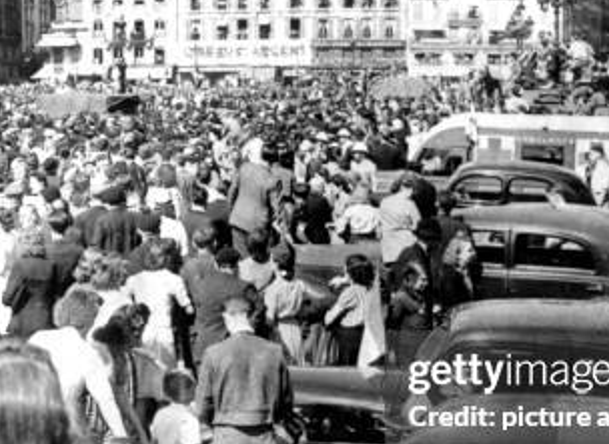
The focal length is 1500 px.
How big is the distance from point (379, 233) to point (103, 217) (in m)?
3.28

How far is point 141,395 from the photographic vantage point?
10.4 m

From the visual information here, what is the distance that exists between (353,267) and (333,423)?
8.98 ft

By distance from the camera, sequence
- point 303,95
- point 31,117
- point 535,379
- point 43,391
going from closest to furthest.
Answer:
point 43,391
point 535,379
point 31,117
point 303,95

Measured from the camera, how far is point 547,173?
1661 cm

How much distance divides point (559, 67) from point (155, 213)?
30059mm

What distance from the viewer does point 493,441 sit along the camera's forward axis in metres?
6.60

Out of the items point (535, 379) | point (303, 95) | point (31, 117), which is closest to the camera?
point (535, 379)

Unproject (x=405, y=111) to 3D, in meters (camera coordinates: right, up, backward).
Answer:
(3.04, 3.34, -45.15)

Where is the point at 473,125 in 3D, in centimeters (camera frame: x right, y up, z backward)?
(248, 142, -2203)

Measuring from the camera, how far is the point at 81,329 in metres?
9.32

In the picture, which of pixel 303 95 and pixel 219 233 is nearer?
pixel 219 233

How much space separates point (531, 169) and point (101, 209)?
5.05 m

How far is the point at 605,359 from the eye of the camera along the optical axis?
8377mm

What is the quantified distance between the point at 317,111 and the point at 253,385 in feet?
116

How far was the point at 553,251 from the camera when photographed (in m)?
12.4

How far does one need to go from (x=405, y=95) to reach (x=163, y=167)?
38.3 m

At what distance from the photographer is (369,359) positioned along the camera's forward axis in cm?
1148

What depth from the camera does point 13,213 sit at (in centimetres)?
1425

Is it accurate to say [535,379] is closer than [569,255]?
Yes

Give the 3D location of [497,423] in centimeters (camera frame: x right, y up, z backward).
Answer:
(88, -92, -686)

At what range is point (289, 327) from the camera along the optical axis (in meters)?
12.4
